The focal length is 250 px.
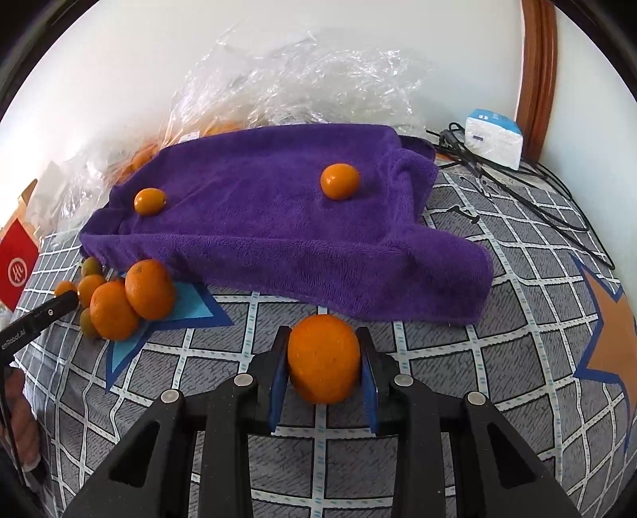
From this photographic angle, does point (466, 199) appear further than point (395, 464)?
Yes

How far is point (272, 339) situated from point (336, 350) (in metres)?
0.052

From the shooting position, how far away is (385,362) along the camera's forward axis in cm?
8.7

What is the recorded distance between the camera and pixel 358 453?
89 mm

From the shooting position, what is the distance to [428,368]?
11.1 centimetres

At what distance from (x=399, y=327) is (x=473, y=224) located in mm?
110

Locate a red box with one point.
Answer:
(17, 267)

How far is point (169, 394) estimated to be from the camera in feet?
0.197

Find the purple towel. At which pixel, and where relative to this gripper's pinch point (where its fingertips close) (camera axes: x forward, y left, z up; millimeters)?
(278,222), offset (56, 36, 74)

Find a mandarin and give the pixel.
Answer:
(323, 358)

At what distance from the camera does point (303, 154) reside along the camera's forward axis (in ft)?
0.854

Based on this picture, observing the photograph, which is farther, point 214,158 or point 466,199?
point 214,158

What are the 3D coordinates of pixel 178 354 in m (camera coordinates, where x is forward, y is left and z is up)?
(0.126, 0.089, -0.051)

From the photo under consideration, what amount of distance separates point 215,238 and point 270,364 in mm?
83

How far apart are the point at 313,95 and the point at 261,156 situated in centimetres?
13.4

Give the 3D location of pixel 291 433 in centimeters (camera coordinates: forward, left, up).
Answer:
(9.7, 1.5, -7.6)

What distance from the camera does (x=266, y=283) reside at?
0.467ft

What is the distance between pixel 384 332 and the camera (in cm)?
12.8

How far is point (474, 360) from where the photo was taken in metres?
0.107

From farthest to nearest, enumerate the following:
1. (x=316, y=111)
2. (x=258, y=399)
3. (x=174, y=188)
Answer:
(x=316, y=111)
(x=174, y=188)
(x=258, y=399)
